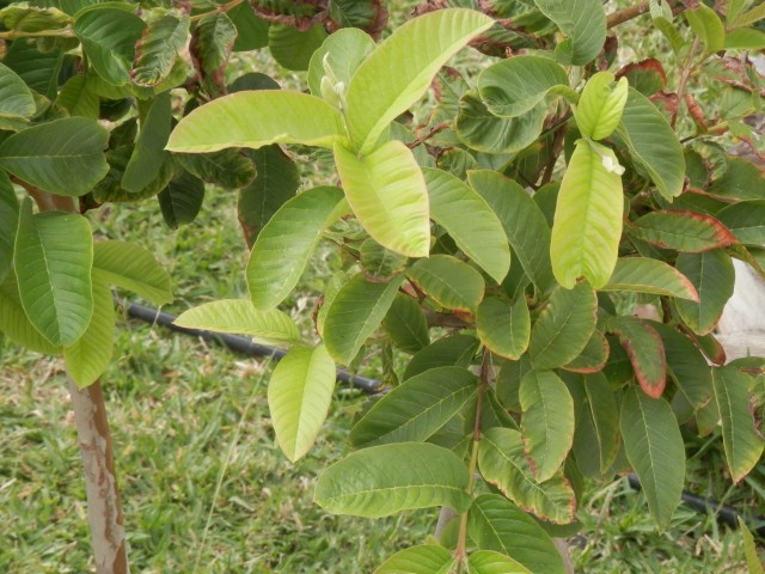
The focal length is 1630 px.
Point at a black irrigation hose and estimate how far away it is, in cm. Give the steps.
Position in the image: (374, 384)
Edges: (126, 307), (762, 527)
Size in pixels = √((762 - 126)² + (527 - 307)²) = 673 px
Actual size ≈ 74.4 cm
Depth = focal length × actual size / size in pixels = 1630 × 74.4 / 673 = 180.2 cm
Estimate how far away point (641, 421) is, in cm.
100.6
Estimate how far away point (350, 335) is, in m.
0.918
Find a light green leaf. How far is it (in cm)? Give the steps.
Position in the image: (258, 122)
Edges: (172, 132), (341, 116)
Size in pixels = √((341 - 172)² + (132 - 116)²) = 170 px
Actual size ≈ 8.8 cm
Depth = focal length × actual size / size in pixels = 1630 × 8.8 / 170 = 84.4 cm
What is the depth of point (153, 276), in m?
1.041
